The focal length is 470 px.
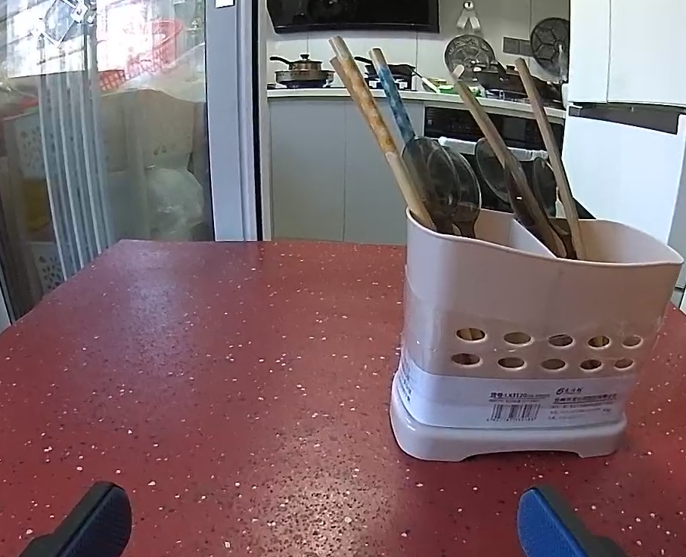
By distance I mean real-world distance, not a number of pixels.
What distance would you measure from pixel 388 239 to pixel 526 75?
6.123 ft

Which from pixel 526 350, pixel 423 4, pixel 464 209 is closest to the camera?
pixel 526 350

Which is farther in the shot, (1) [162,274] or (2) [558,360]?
(1) [162,274]

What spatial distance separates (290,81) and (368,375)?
83.61 inches

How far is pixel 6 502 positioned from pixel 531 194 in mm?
366

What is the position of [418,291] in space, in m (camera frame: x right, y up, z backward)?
(0.037, -0.006, -0.228)

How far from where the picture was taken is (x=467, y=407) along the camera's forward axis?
241 millimetres

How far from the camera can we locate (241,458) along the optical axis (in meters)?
0.251

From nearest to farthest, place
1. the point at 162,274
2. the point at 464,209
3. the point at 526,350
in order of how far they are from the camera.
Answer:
the point at 526,350
the point at 464,209
the point at 162,274

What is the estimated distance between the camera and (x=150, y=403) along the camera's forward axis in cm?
29.6

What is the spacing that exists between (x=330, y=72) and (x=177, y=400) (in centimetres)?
220.6

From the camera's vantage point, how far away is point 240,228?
670mm

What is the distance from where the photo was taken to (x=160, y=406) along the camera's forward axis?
29.2 centimetres

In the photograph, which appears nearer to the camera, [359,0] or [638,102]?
[638,102]

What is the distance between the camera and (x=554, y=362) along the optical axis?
0.229 m

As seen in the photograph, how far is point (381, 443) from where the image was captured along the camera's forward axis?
0.879ft

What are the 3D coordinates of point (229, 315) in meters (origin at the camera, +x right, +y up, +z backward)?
(-0.105, -0.033, -0.424)

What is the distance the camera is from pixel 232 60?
22.78 inches

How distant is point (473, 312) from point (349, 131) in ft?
6.261

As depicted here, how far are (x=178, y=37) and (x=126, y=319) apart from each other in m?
0.457

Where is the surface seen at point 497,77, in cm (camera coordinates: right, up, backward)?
(65.6, 88.2, -180.4)

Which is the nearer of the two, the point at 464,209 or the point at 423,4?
the point at 464,209

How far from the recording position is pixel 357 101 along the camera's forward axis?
0.819 feet
